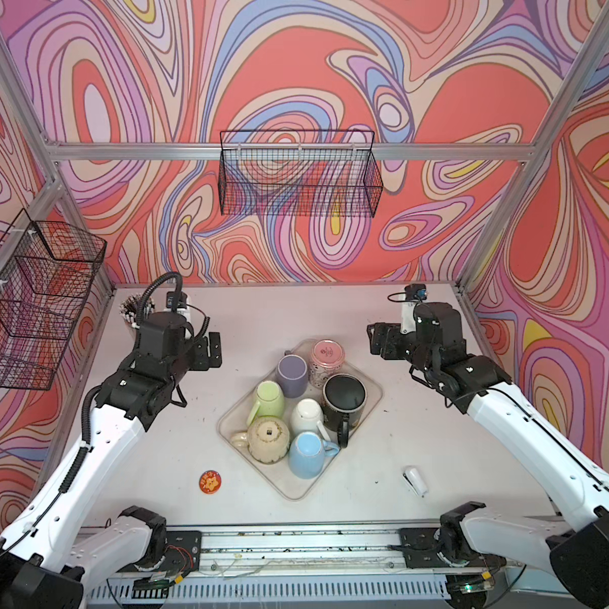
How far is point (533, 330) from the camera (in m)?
0.943
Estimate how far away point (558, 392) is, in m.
0.864
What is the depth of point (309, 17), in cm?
74.2
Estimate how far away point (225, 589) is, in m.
0.714
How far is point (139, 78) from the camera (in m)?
0.814
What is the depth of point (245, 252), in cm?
117.9
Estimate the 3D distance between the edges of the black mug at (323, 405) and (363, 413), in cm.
9.2
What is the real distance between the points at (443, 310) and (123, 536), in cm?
61.7
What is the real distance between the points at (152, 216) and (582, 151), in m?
1.052
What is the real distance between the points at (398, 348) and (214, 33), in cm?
73.2
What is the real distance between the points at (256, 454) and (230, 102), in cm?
79.7
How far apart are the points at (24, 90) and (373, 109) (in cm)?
77.7
